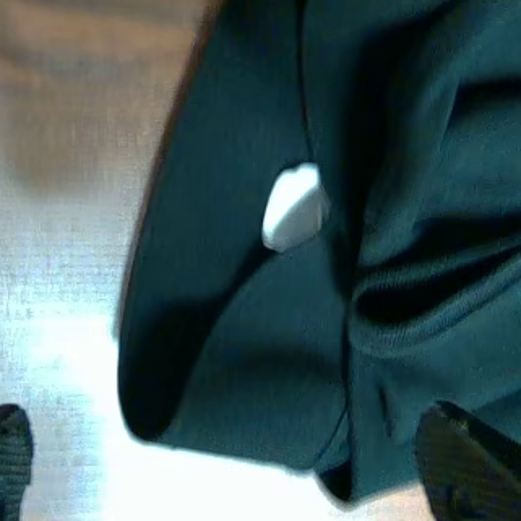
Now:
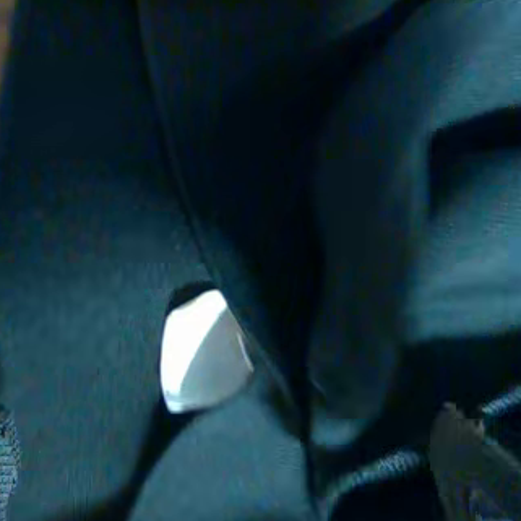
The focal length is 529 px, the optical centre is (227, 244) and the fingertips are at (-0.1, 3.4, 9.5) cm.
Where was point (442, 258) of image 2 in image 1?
[453, 159]
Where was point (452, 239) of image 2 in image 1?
[460, 148]
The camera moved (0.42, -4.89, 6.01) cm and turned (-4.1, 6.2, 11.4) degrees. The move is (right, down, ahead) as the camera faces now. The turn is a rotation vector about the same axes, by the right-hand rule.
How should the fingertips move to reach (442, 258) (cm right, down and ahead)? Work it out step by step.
Same point in image 1: (453, 159)
Lens distortion: small
Corrected for the turn = (453, 159) rotated by (4.1, -6.2, -11.4) degrees = (367, 87)
Shift in y = 87 - 258 = -171 px
Pixels from centre = 87 - 244 = -157 px
Depth = (focal length * move down - pixels from centre * move ahead) / shift = (529 * (-4.89) - (-157) * 6.01) / (-171) = (-2586.81 - (-943.57)) / (-171) = -1643.24 / (-171) = 9.6 cm
Right of the camera = (x - centre x) * depth / focal length = (442 - 227) * 9.6 / 529 = 3.9 cm
Down from the camera = (y - centre y) * depth / focal length = (258 - 244) * 9.6 / 529 = 0.3 cm
From the fingertips = (right, down, depth) - fingertips = (3.9, 0.3, 9.6) - (-0.1, 3.4, 9.5) = (4.0, -3.1, 0.1) cm
Would closing now pinch that exact spot? no
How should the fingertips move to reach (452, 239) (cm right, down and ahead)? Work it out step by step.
Same point in image 1: (460, 148)
Lens distortion: small
Corrected for the turn = (460, 148) rotated by (4.1, -6.2, -11.4) degrees = (372, 75)
Shift in y = 75 - 239 = -164 px
Pixels from centre = 75 - 244 = -169 px
Depth = (focal length * move down - pixels from centre * move ahead) / shift = (529 * (-4.89) - (-169) * 6.01) / (-164) = (-2586.81 - (-1015.69)) / (-164) = -1571.12 / (-164) = 9.6 cm
Right of the camera = (x - centre x) * depth / focal length = (452 - 227) * 9.6 / 529 = 4.1 cm
Down from the camera = (y - centre y) * depth / focal length = (239 - 244) * 9.6 / 529 = -0.1 cm
From the fingertips = (right, down, depth) - fingertips = (4.1, -0.1, 9.6) - (-0.1, 3.4, 9.5) = (4.2, -3.5, 0.1) cm
Would closing now pinch that exact spot? no
